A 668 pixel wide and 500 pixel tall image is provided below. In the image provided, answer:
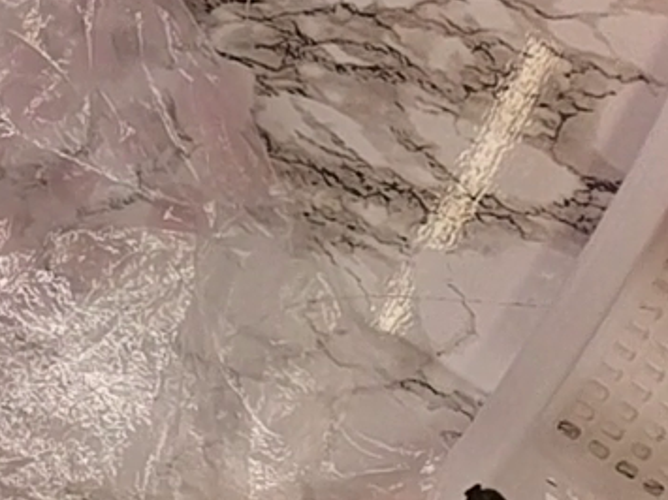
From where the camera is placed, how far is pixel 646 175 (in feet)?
0.487

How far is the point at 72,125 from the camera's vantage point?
28.5cm

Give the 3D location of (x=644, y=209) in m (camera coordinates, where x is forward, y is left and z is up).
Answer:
(0.148, -0.077, 0.009)

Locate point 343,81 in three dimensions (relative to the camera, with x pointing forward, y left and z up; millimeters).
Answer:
(266, -4, 70)

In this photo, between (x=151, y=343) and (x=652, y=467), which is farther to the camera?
(x=151, y=343)

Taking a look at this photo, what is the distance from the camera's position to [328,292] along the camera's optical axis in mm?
264

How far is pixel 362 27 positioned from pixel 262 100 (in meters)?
0.053

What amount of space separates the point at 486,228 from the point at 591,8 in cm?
10.6

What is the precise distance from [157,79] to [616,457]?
0.257 meters

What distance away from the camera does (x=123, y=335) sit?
277mm

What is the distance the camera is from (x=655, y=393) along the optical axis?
0.788ft

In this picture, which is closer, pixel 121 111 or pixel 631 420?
pixel 631 420

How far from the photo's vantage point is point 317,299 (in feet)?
0.870

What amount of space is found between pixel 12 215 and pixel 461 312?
21.3 cm

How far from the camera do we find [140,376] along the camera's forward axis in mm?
275

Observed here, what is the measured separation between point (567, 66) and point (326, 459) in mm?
191

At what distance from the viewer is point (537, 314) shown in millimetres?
252

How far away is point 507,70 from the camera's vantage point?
0.256 meters

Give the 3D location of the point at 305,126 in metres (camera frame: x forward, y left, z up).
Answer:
(0.268, 0.012, 0.051)

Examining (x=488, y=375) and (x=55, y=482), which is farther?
(x=55, y=482)

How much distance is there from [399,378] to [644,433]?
106mm
